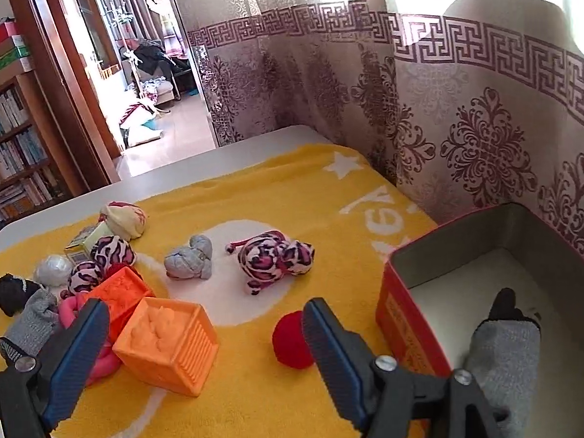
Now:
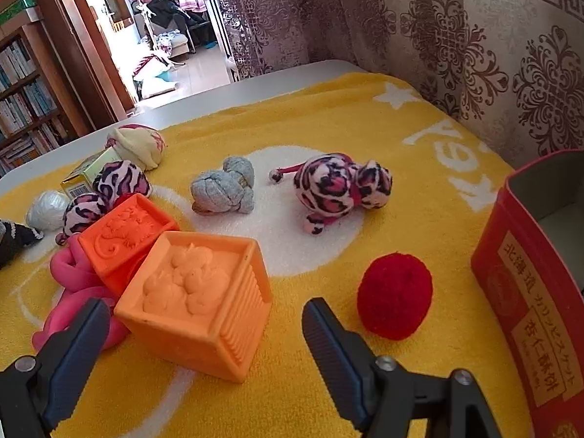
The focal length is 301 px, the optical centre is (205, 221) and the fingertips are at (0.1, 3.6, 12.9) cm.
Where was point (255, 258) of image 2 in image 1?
[201, 316]
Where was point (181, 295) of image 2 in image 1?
[154, 338]
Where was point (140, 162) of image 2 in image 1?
[126, 233]
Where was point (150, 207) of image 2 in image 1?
[134, 278]
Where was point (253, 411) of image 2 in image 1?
[204, 414]
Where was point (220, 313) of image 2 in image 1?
[176, 349]
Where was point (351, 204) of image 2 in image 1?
[279, 273]
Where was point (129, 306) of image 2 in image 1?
[122, 345]
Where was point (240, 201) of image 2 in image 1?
[200, 270]
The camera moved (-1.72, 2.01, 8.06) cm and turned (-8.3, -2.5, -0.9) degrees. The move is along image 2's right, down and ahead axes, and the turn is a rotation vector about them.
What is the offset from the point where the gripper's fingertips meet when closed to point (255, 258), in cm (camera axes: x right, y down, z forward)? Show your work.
Same point in image 1: (201, 316)
Lens distortion: small
With the camera's turn undone = (201, 316) rotated by (8.3, 2.5, 0.9) degrees = (213, 270)
Disparity in x = 213 - 255 = -42 px
Pixels from centre = 213 - 205 = 8 px
Depth = (focal length * move right - pixels from centre * move ahead) / disparity = (301 * (-1.72) - 8 * 8.06) / (-42) = (-517.72 - 64.48) / (-42) = -582.2 / (-42) = 13.9 cm
Right of the camera = (x - centre x) * depth / focal length = (255 - 205) * 13.9 / 301 = 2.3 cm
Down from the camera = (y - centre y) * depth / focal length = (258 - 221) * 13.9 / 301 = 1.7 cm
Offset = (right, down, depth) - fingertips = (2.3, 1.7, 13.9) - (0.1, 3.6, 12.9) = (2.2, -1.9, 1.0) cm
Is that point where the fingertips would close? maybe
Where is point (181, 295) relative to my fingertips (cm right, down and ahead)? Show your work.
Same point in image 1: (154, 338)
Lens distortion: too large to triangulate
Depth ~ 12.8 cm
Right of the camera = (x - centre x) * depth / focal length = (181 - 205) * 12.8 / 301 = -1.0 cm
Down from the camera = (y - centre y) * depth / focal length = (295 - 221) * 12.8 / 301 = 3.1 cm
Offset = (right, down, depth) - fingertips = (-1.0, 3.1, 12.8) - (0.1, 3.6, 12.9) = (-1.1, -0.5, -0.1) cm
Is that point where the fingertips would close? yes
